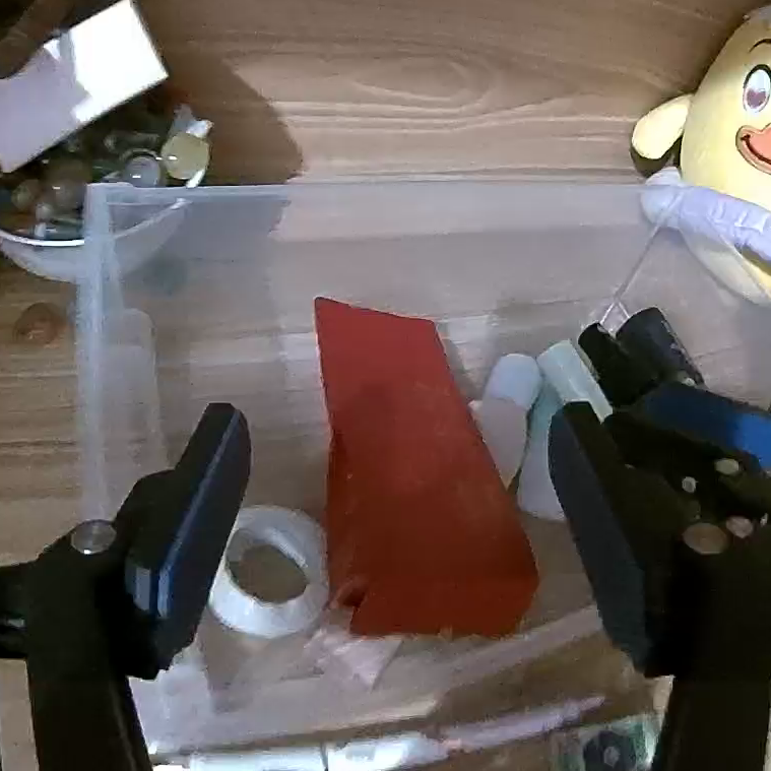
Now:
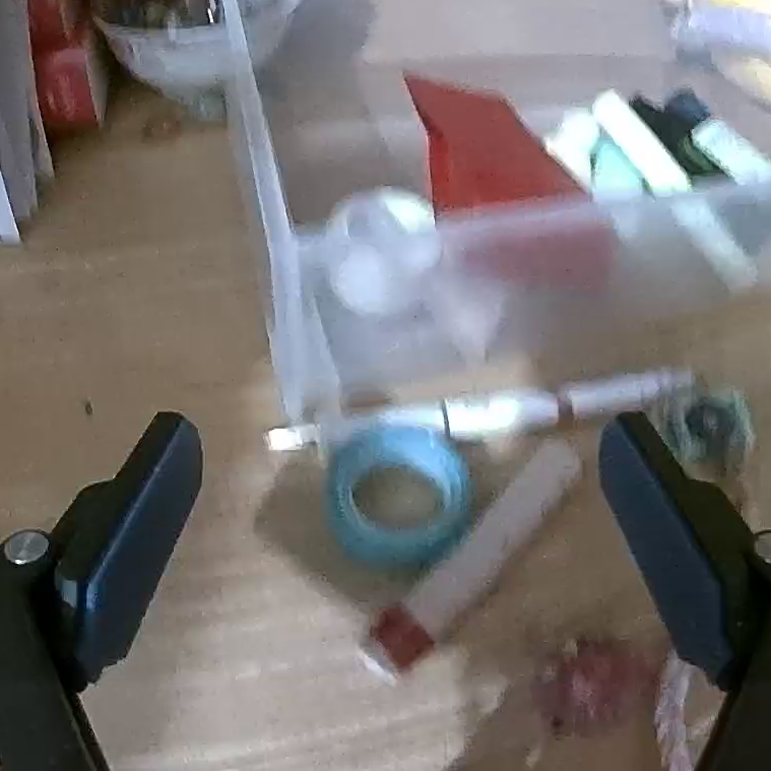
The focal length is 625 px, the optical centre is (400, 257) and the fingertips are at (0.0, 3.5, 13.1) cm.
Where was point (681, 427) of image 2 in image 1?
[577, 760]
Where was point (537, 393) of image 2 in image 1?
[430, 723]
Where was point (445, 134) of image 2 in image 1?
[350, 386]
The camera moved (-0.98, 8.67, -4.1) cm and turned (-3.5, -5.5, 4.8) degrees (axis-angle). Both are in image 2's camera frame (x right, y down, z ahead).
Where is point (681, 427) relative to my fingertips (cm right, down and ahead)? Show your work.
In image 1: (577, 760)
Lens distortion: too large to triangulate
Depth ≈ 18.2 cm
Right of the camera ≈ 9.1 cm
Down from the camera ≈ 5.5 cm
Offset = (right, down, depth) − fingertips = (9.1, 5.5, 18.2) − (0.0, 3.5, 13.1) = (9.1, 2.0, 5.1) cm
If I closed now, would that point be between the fingertips? no
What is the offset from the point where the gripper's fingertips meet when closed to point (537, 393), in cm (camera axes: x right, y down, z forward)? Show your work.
In image 1: (430, 723)
Lens distortion: too large to triangulate
Depth ≈ 20.2 cm
Right of the camera ≈ 4.6 cm
Down from the camera ≈ 4.5 cm
Offset = (right, down, depth) − fingertips = (4.6, 4.5, 20.2) − (0.0, 3.5, 13.1) = (4.6, 1.0, 7.1) cm
If I closed now, would that point be between the fingertips? no
